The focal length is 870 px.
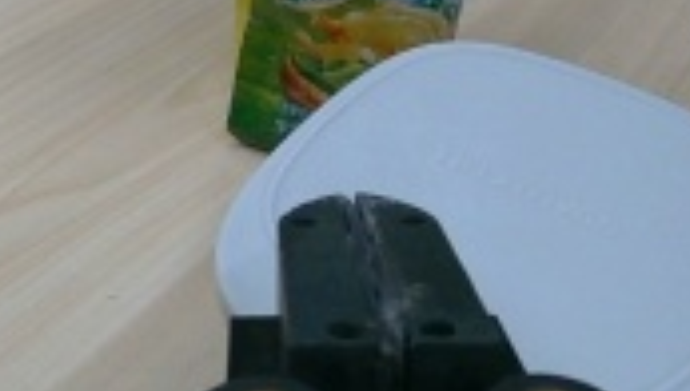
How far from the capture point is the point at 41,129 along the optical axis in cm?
32.7

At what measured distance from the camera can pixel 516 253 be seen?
142 millimetres

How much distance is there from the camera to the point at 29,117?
0.332 metres

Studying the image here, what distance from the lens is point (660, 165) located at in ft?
0.537

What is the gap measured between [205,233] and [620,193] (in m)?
0.168

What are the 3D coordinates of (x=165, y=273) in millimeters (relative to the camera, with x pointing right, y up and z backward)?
(-58, -25, -278)

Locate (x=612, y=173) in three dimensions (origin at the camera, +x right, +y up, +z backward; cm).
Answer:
(4.8, 0.4, -16.1)

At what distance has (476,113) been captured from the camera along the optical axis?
0.170 m

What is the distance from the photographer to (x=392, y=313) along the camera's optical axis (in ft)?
0.289

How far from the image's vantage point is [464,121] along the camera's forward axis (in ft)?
0.551

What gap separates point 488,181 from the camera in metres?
0.157

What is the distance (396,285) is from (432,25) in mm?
224

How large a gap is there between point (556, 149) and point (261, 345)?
0.293 feet

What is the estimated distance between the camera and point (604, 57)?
406 mm

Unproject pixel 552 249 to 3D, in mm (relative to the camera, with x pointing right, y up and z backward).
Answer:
(33, -9, -143)

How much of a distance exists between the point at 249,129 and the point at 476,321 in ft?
0.812

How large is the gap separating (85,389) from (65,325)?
0.083ft
